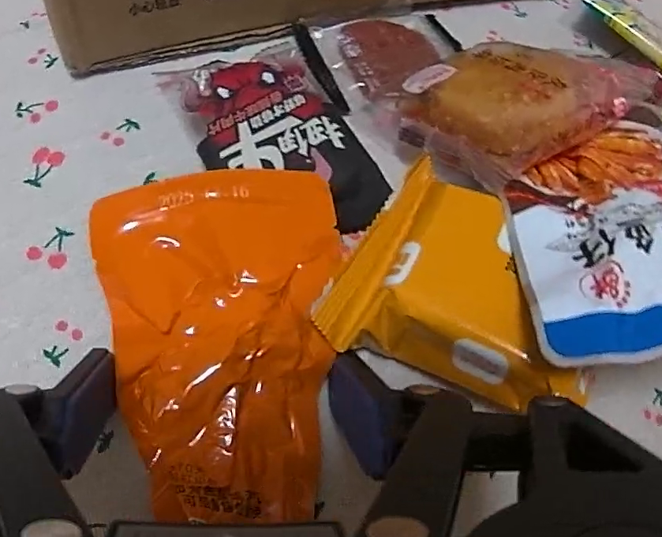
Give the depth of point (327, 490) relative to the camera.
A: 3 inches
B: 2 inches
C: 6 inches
C
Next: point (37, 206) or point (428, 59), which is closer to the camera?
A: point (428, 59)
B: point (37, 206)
B
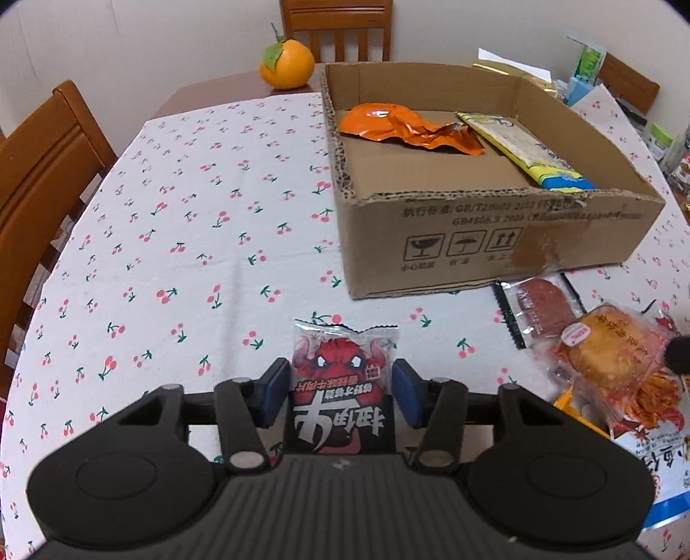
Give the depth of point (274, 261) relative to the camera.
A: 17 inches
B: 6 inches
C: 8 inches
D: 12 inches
C
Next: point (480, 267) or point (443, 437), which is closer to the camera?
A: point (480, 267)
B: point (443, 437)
B
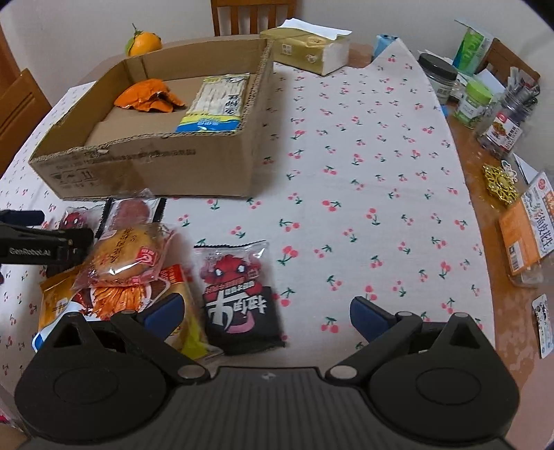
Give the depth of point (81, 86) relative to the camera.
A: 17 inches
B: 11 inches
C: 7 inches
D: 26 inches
A
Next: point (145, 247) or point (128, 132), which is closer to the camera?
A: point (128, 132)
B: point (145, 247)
B
